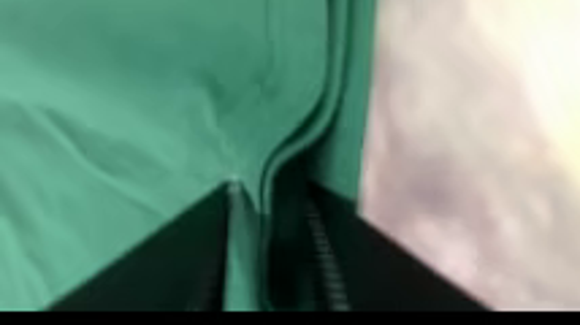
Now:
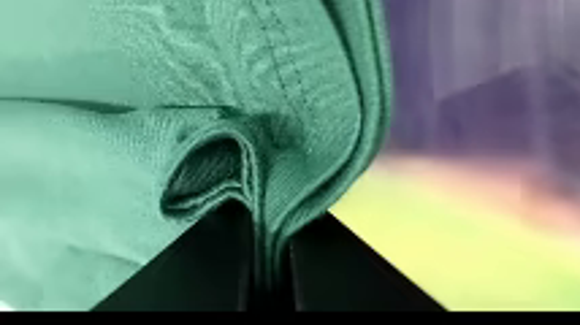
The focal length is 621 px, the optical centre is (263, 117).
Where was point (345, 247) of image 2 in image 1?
on the gripper
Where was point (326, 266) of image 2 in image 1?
on the gripper
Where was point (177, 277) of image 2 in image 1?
on the gripper
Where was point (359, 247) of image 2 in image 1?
on the gripper
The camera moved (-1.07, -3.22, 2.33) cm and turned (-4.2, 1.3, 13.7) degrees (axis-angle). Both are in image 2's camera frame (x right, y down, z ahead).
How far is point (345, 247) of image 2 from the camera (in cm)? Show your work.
Match in image 1: it moves with the camera, so can't triangulate
Depth by eye: about 14.6 cm
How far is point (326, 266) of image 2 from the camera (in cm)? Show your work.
Match in image 1: it moves with the camera, so can't triangulate
Depth by eye: about 13.8 cm
